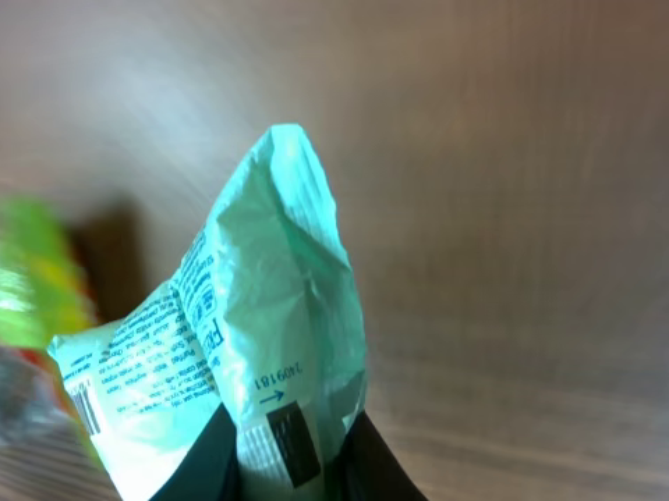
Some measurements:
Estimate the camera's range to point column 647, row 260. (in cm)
Approximately 16.0 centimeters
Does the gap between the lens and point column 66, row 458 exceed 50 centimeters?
No
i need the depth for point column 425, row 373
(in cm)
Approximately 19.2 centimeters
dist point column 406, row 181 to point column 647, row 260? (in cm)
Approximately 8.5 centimeters
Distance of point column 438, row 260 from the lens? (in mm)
Approximately 182 millimeters
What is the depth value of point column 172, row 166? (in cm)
Approximately 21.6 centimeters
